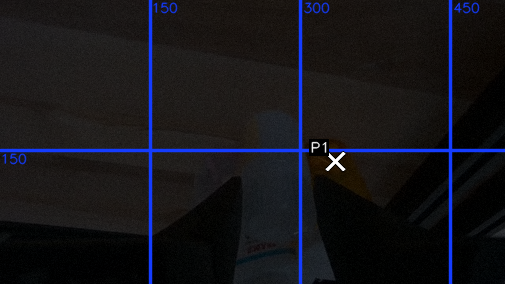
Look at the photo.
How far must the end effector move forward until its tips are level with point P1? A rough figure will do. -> Around 37 mm to go.
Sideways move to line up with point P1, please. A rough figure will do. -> Around 34 mm to the right.
